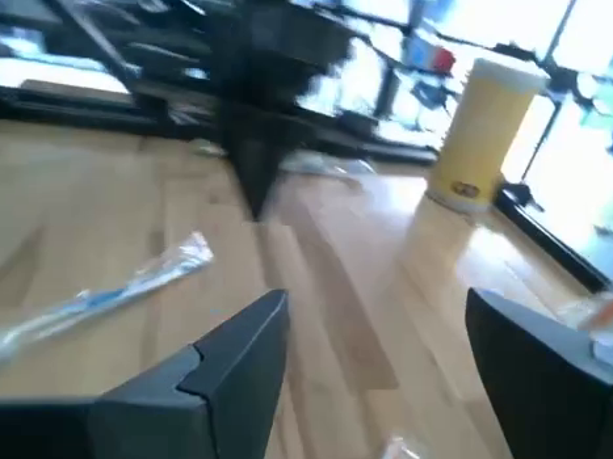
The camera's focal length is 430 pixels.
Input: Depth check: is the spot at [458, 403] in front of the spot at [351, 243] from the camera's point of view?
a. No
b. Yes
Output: b.
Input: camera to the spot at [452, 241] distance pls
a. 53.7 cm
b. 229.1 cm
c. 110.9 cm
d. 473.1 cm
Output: a.
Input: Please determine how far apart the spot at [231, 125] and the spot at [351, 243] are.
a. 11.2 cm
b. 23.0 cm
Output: b.
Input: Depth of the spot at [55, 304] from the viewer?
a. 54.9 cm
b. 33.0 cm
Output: b.
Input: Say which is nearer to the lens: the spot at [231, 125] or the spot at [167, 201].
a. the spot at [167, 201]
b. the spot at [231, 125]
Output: b.
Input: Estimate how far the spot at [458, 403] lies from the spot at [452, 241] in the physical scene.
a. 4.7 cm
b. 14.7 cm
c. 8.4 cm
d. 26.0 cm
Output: d.
